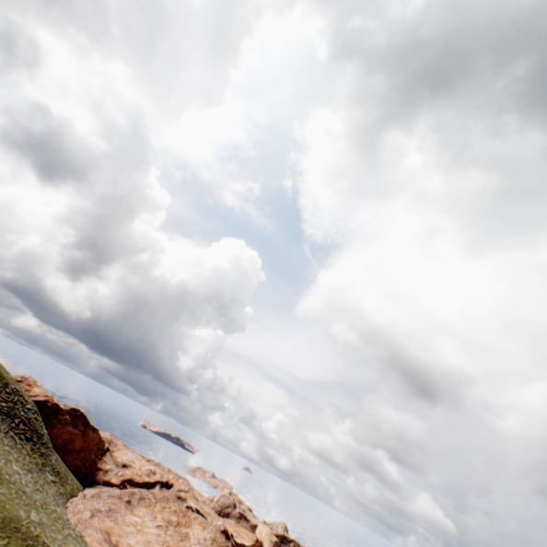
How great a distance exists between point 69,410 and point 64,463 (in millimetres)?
9952

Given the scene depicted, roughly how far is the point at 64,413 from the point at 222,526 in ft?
114

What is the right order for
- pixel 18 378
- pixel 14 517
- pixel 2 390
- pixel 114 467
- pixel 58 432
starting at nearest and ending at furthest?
pixel 14 517
pixel 2 390
pixel 58 432
pixel 18 378
pixel 114 467

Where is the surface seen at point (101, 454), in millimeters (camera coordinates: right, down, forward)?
(-36879, 38768, 61362)

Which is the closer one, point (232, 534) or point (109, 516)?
point (109, 516)

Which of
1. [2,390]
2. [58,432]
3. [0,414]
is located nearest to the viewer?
[0,414]

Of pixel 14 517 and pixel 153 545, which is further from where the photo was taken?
pixel 153 545

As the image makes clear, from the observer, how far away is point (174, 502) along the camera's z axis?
54380 millimetres

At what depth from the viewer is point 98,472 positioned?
179 ft

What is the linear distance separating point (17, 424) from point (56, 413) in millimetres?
15596

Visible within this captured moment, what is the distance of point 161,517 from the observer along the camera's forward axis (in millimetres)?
47143

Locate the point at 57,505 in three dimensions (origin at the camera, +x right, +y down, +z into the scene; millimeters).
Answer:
(-23731, 25407, 31226)

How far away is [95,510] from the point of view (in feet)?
111

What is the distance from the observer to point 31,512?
23.7 m

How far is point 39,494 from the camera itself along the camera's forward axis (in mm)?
29060

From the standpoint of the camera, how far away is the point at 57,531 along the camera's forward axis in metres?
24.3

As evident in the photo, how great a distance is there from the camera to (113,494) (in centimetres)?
4365

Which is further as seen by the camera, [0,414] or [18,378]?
[18,378]

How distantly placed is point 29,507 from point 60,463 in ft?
65.8

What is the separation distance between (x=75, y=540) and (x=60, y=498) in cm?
1008

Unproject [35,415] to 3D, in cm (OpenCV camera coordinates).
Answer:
(-3294, 1969, 3938)

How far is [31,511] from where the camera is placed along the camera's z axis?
78.5 ft

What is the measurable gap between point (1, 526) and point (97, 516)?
1828 centimetres
